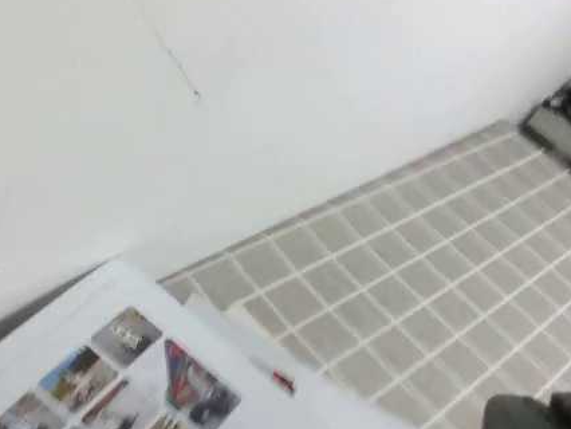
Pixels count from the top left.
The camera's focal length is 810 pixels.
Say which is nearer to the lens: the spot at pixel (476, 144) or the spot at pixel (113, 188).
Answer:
spot at pixel (113, 188)
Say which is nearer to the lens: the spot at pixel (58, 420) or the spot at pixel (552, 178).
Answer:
spot at pixel (58, 420)
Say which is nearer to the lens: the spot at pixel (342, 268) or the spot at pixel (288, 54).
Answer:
spot at pixel (288, 54)
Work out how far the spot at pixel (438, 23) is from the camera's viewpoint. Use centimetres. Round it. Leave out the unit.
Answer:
58
